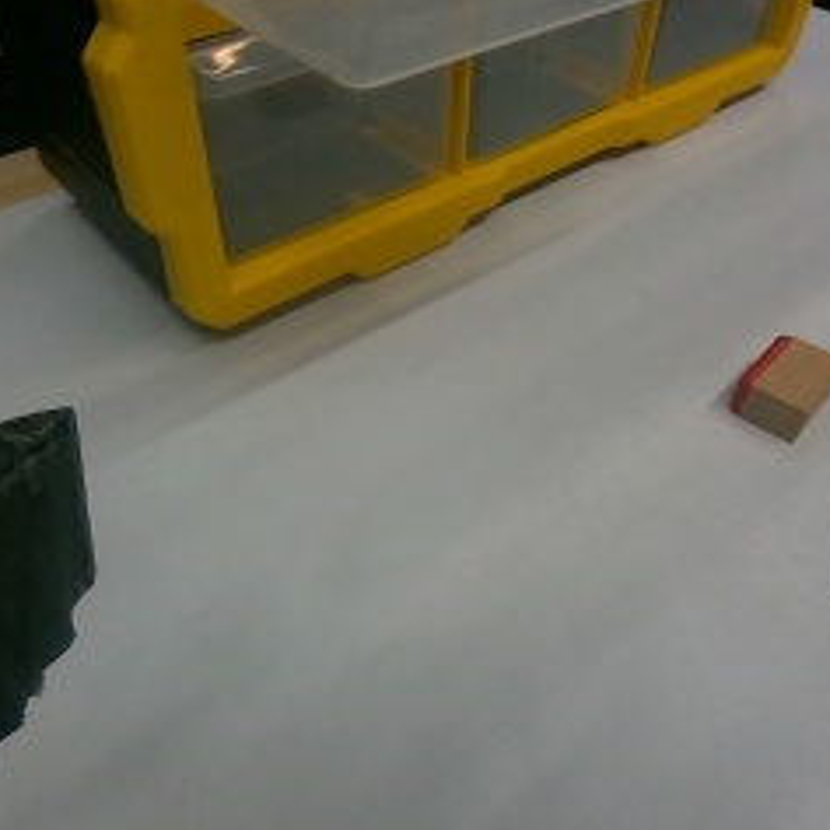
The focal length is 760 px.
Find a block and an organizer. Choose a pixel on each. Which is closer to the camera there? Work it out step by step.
Block: at (786, 383), depth ~ 25.4 cm
Organizer: at (351, 187), depth ~ 29.8 cm
Depths: 25.4 < 29.8
Closer to the camera: block
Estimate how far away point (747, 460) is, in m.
0.250
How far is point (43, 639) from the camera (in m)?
0.077
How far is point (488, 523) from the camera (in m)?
0.233
